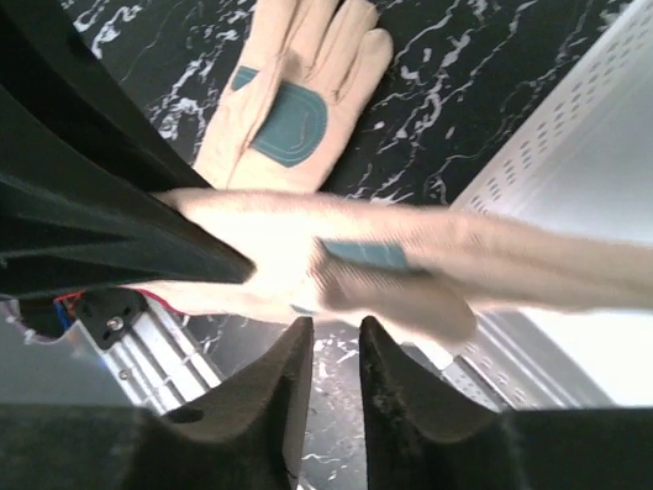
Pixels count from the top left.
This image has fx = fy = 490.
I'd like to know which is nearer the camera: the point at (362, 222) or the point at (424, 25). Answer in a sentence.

Measured from the camera, the closer of the point at (362, 222) and the point at (424, 25) is the point at (362, 222).

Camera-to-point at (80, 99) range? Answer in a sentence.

Seen from the camera, the point at (80, 99) lies at a depth of 12.3 centimetres.

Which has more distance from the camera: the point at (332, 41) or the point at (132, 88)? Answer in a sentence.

Depth comparison of the point at (132, 88) and the point at (332, 41): the farther is the point at (132, 88).

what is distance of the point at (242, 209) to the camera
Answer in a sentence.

In camera coordinates, the point at (242, 209) has a depth of 13.7 centimetres.

